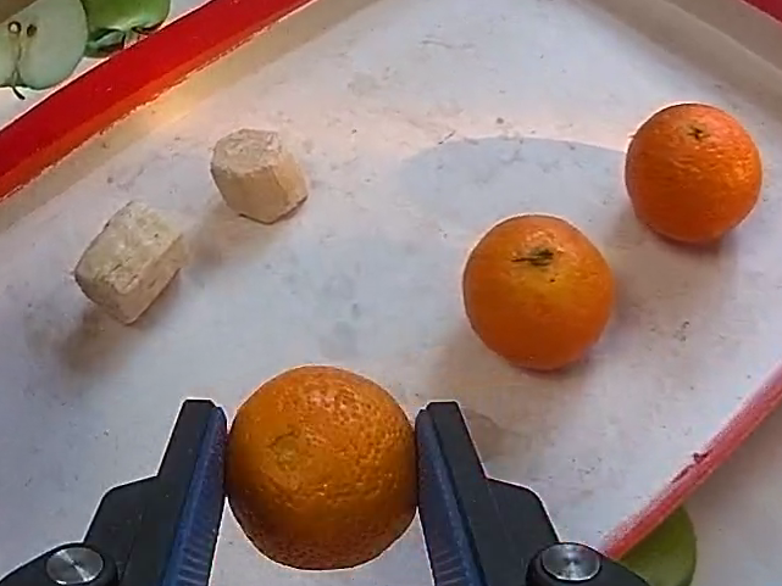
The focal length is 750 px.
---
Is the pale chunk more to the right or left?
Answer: Left
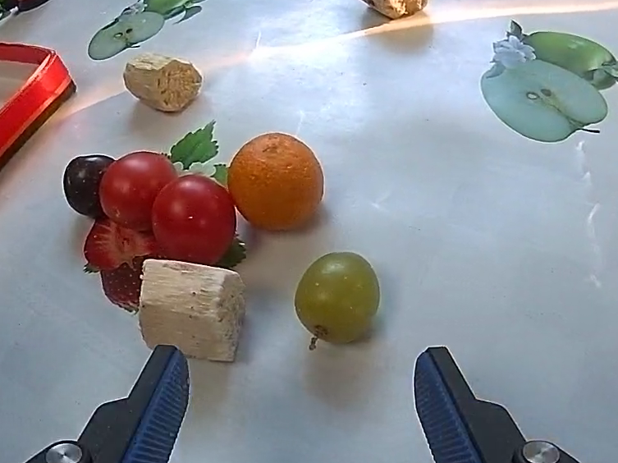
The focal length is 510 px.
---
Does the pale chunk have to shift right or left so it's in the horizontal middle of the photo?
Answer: Right
